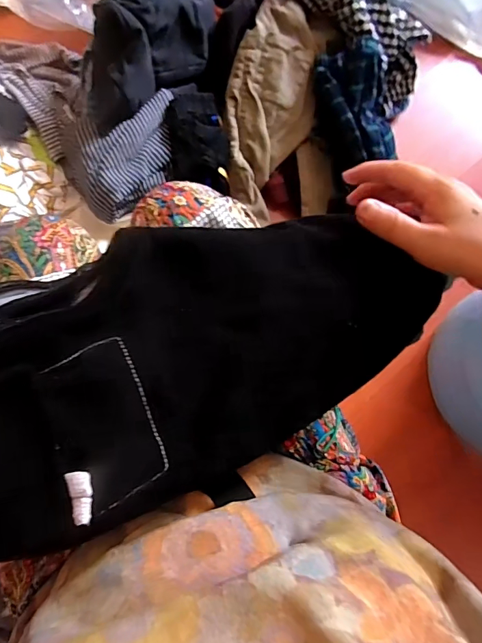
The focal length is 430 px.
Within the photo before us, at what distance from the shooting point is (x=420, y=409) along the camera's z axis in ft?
2.801

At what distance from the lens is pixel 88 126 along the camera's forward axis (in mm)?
713

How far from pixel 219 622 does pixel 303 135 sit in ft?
2.602

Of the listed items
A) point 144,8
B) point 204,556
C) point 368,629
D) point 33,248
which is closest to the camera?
point 368,629

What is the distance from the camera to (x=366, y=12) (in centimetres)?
79.5

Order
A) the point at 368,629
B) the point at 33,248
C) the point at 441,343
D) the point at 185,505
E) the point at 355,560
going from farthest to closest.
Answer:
the point at 441,343 → the point at 33,248 → the point at 185,505 → the point at 355,560 → the point at 368,629

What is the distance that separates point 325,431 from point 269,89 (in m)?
0.644

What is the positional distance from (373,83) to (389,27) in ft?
0.443

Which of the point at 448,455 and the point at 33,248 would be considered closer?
the point at 33,248

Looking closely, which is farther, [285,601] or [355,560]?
[355,560]

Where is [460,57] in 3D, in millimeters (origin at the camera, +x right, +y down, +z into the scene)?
(437, -531, 1015)

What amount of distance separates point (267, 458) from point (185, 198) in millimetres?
234

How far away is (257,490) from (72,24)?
870 millimetres

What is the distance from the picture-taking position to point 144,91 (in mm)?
711

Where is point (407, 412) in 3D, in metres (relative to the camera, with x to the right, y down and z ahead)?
(0.315, 0.182, 0.870)

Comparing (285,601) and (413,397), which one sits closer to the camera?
(285,601)

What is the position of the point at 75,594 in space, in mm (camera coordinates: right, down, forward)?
(-113, 186, 263)

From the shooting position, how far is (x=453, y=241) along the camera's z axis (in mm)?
313

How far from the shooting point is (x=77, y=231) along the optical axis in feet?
1.230

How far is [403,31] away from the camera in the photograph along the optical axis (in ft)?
2.788

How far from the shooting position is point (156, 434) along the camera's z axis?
26.3cm

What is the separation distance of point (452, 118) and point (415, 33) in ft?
0.570

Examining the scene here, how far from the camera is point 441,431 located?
825 mm
